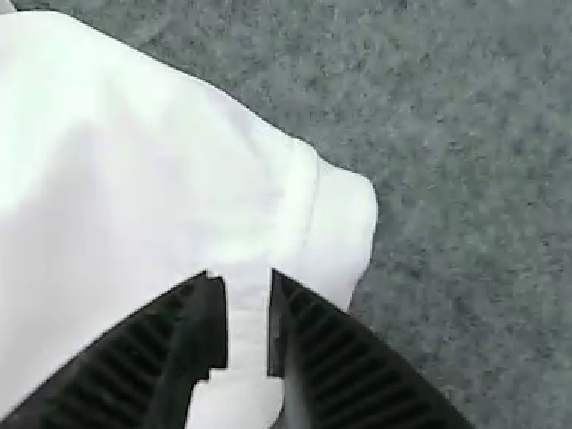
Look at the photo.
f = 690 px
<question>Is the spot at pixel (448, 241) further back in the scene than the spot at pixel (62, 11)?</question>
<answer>yes</answer>
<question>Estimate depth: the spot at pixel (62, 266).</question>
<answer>19.5 centimetres</answer>
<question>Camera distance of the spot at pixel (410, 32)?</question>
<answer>23.7 centimetres</answer>
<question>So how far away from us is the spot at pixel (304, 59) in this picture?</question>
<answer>22.4 centimetres</answer>
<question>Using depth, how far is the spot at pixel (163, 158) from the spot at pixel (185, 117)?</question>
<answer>1.4 centimetres</answer>
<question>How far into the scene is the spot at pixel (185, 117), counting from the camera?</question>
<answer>20.4 centimetres</answer>
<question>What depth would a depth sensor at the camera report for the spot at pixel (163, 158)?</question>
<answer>20.2 centimetres</answer>
